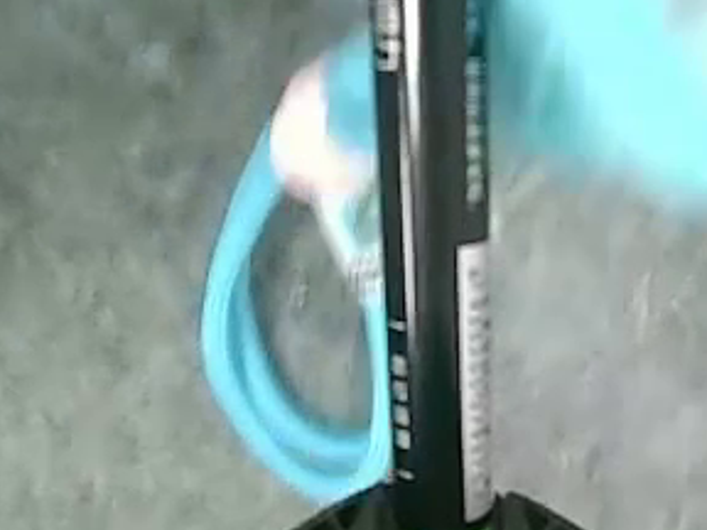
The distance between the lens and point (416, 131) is 10.9 cm.
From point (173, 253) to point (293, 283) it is 2.3 cm.
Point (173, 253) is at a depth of 21.7 cm.
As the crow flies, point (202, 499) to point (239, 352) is 3.6 cm.
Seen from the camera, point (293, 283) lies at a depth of 21.6 cm.
